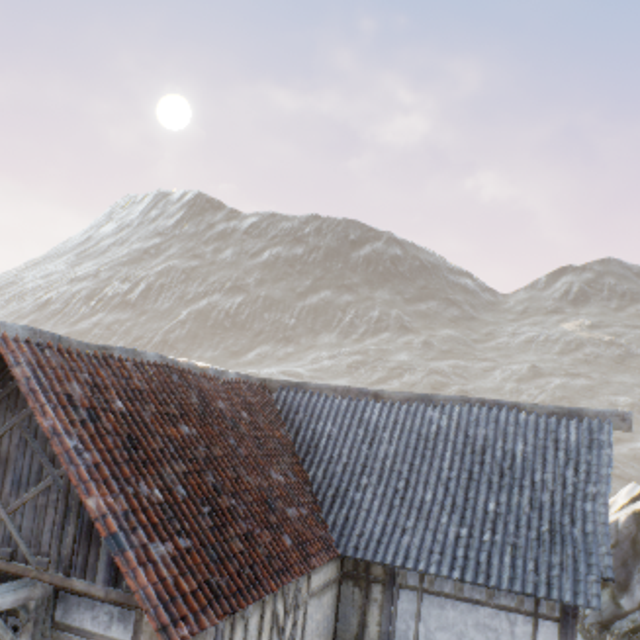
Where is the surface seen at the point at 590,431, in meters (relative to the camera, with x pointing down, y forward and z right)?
(2.22, 12.05, 5.17)

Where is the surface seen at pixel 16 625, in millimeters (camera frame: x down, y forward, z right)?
(3954, 7787, -3886)

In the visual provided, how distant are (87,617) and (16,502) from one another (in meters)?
1.69

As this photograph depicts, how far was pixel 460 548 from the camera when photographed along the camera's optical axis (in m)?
10.7

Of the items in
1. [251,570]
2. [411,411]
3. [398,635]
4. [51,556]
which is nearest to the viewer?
[51,556]

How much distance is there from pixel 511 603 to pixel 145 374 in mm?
7382

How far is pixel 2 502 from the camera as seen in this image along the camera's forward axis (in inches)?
311

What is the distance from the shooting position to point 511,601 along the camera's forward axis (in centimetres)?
1076

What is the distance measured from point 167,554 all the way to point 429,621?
618cm

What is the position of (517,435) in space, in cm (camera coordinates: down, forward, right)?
(235, 1230, 387)

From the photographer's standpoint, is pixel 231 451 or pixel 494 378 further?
pixel 494 378

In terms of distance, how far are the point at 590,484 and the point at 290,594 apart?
5.70 meters

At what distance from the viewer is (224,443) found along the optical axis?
34.1 feet

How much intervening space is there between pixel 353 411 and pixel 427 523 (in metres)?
3.14

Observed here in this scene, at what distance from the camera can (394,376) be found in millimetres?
77537

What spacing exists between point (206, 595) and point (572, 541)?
6.49 metres

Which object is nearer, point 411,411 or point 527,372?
point 411,411

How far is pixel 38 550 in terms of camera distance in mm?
7582

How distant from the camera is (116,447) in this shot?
780cm

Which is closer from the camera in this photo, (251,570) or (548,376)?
(251,570)

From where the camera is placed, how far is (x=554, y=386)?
75207 mm

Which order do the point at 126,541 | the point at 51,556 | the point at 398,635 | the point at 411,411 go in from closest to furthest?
the point at 126,541 < the point at 51,556 < the point at 398,635 < the point at 411,411

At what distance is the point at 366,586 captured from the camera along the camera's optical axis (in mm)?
11581
